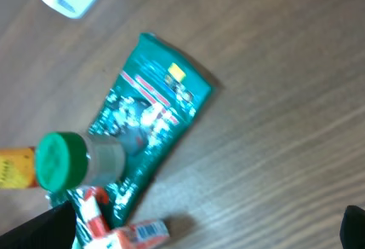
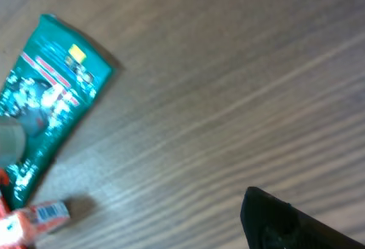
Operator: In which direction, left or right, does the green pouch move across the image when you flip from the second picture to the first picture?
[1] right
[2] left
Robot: [1] right
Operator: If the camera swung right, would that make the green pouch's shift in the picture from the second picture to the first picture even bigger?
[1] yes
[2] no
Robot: [2] no
